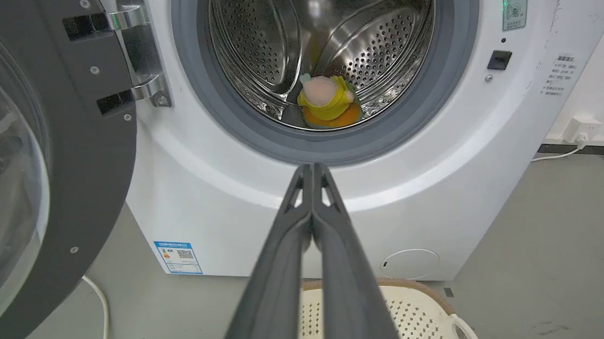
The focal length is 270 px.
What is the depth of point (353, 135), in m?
0.420
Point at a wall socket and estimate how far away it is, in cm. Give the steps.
Position in the image: (583, 124)
Opposite edges: (574, 143), (589, 117)
Size in pixels = sqrt((589 - 574)^2 + (143 - 117)^2) = 30 px
Physical size: about 10.4 cm
Depth = focal length * physical size / size in pixels = 270 * 10.4 / 30 = 93.6 cm
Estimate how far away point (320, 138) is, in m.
0.437
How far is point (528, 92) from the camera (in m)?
0.307
